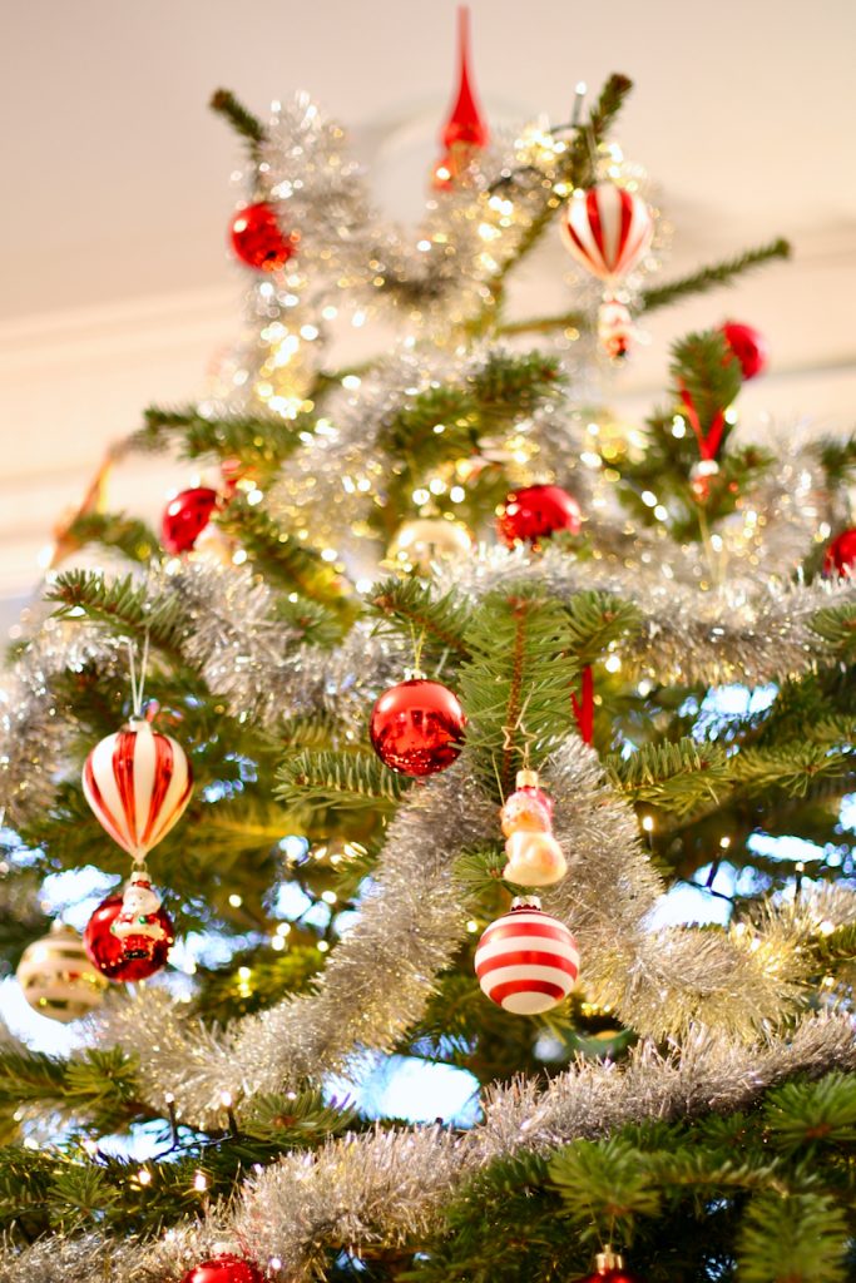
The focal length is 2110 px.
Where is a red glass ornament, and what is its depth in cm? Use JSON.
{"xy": [417, 727], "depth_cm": 116.2}
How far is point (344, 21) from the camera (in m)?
2.028
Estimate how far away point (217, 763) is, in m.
1.446
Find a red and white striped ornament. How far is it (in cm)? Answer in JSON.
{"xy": [138, 786], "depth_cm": 125.1}
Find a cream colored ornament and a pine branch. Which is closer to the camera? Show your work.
Cream colored ornament: at (60, 976), depth ≈ 139.3 cm
Pine branch: at (666, 292), depth ≈ 172.9 cm
Depths: 139.3 < 172.9
Closer: cream colored ornament
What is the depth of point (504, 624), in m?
1.119
